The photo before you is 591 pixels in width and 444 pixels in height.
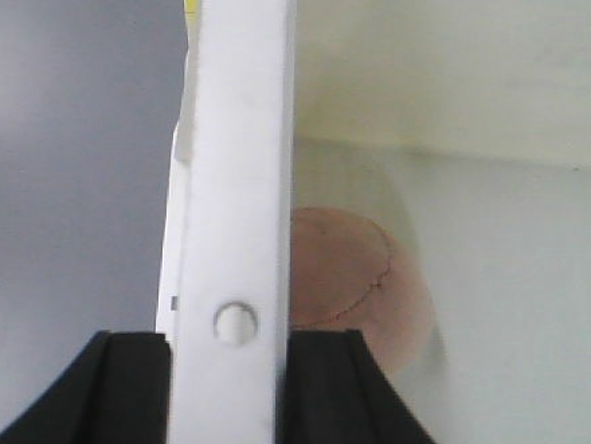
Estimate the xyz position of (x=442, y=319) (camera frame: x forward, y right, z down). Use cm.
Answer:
(34.2, 7.3, 4.8)

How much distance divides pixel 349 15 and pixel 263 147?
17.4 centimetres

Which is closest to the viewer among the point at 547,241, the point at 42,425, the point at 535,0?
the point at 42,425

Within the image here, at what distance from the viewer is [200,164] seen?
3.97 inches

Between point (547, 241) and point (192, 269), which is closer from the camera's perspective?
point (192, 269)

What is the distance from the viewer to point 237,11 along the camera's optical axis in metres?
0.108

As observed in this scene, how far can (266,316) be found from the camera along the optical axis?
93 millimetres

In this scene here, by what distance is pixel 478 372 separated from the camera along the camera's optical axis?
33.3 cm

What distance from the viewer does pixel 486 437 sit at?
0.320 metres

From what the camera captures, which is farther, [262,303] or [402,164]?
[402,164]

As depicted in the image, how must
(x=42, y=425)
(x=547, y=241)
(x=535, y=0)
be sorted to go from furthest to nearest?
(x=547, y=241) > (x=535, y=0) > (x=42, y=425)

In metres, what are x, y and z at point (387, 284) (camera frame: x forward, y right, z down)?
(0.288, 0.039, 0.026)

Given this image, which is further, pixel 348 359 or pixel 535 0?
pixel 535 0

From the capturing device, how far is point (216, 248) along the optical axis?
0.309 feet

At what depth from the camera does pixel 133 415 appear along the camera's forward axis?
9.0cm

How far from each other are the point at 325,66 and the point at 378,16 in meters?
0.041

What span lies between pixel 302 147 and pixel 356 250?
104 millimetres

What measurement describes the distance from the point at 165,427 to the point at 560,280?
30.6 centimetres

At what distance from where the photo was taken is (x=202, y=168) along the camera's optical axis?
10.0 centimetres

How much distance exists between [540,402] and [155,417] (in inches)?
11.07

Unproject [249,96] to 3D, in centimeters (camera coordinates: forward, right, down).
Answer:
(10.4, -0.7, -2.0)

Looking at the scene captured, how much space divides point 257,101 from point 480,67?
0.709 ft

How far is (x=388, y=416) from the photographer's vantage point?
92 millimetres
